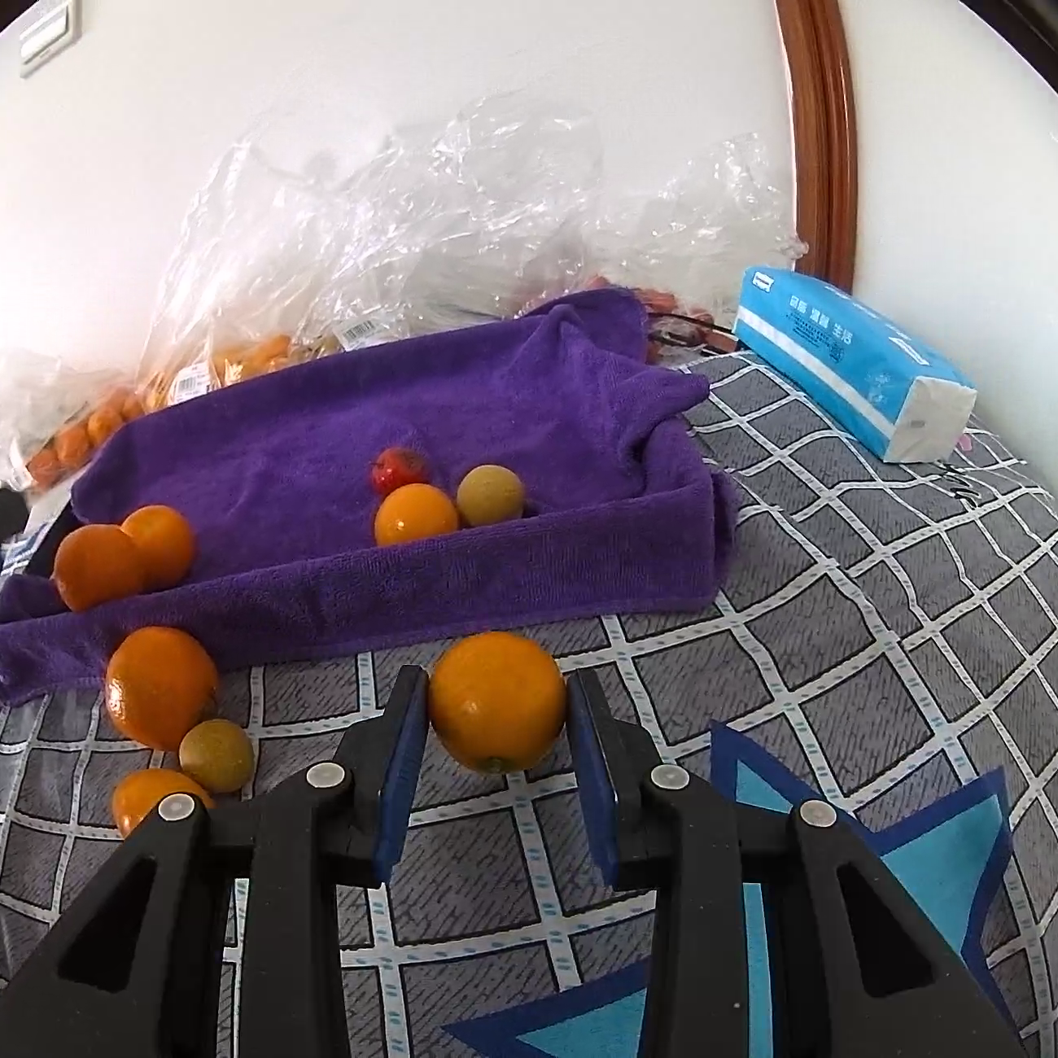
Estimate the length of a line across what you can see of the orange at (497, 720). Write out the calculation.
Actual size: about 3.3 cm
Edges: (497, 631), (497, 773)
Apparent size = 773 - 631 = 142 px
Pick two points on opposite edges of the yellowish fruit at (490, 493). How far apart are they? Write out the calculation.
Actual size: about 2.5 cm
Edges: (456, 501), (523, 486)
Apparent size = sqrt((523 - 456)^2 + (501 - 486)^2) = 69 px
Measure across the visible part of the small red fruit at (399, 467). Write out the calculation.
Actual size: about 2.5 cm
Edges: (370, 477), (424, 460)
Apparent size = sqrt((424 - 370)^2 + (477 - 460)^2) = 57 px
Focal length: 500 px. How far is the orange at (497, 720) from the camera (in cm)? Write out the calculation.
Distance from the camera = focal length * actual size / apparent size = 500 * 3.3 / 142 = 11.6 cm
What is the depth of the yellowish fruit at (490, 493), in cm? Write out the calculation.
Distance from the camera = focal length * actual size / apparent size = 500 * 2.5 / 69 = 18.1 cm
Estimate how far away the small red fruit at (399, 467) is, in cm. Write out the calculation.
Distance from the camera = focal length * actual size / apparent size = 500 * 2.5 / 57 = 21.9 cm
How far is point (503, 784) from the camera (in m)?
0.13
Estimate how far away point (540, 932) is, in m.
0.10
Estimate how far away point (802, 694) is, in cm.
12.9
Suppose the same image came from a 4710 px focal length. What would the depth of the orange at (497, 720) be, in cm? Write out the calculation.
Distance from the camera = focal length * actual size / apparent size = 4710 * 3.3 / 142 = 109.5 cm
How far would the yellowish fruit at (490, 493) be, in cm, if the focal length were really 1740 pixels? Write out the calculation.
Distance from the camera = focal length * actual size / apparent size = 1740 * 2.5 / 69 = 63.0 cm
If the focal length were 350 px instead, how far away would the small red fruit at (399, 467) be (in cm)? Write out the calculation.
Distance from the camera = focal length * actual size / apparent size = 350 * 2.5 / 57 = 15.4 cm
